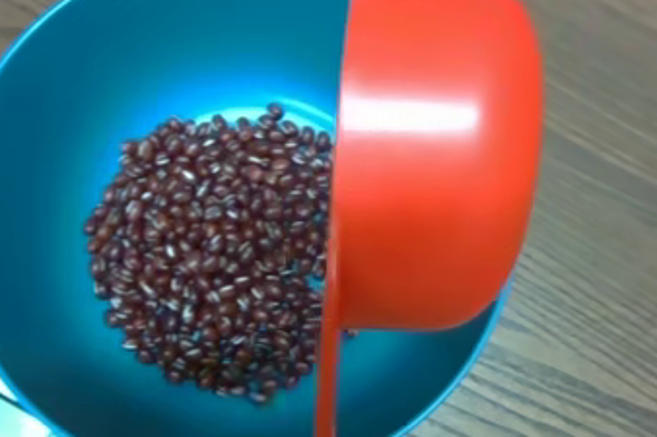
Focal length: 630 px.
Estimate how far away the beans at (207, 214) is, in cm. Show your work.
Actual size ≈ 10.4 cm
Edges: (192, 383), (216, 114)
Apparent size = √((216 - 192)² + (383 - 114)²) = 270 px
Depth = focal length × actual size / apparent size = 630 × 10.4 / 270 = 24.3 cm
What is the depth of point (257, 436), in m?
0.209
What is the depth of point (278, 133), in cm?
24.6
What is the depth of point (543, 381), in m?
0.286
